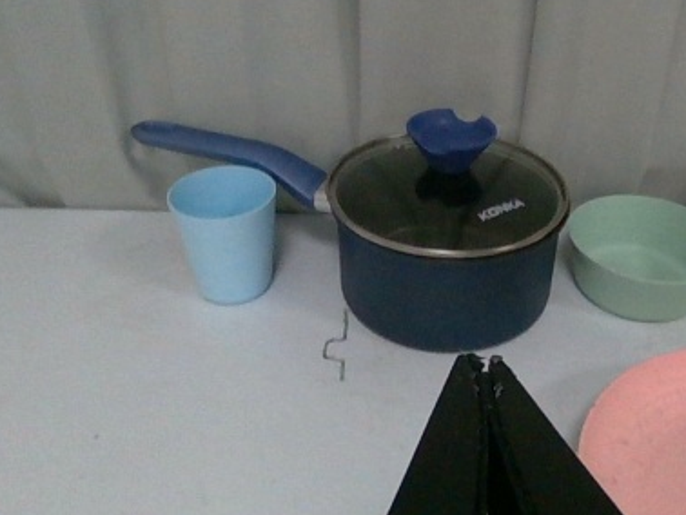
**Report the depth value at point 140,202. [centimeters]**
About 65.2 centimeters.

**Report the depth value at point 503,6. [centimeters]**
About 49.8 centimeters.

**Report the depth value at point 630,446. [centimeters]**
About 41.1 centimeters.

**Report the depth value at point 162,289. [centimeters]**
About 57.1 centimeters.

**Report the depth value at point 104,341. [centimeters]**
About 52.6 centimeters.

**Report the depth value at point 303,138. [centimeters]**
About 58.3 centimeters.

